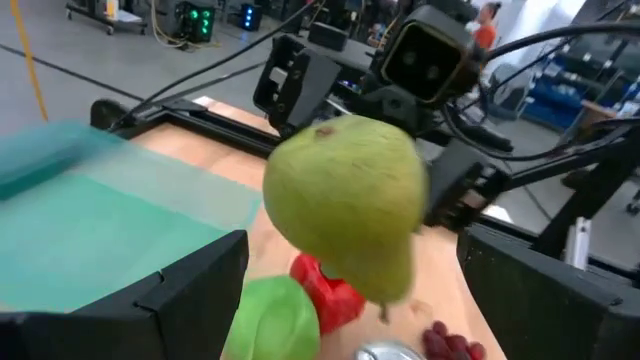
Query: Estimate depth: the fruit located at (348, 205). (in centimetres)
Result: approx. 12.5 centimetres
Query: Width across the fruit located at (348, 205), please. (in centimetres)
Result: approx. 7.0 centimetres
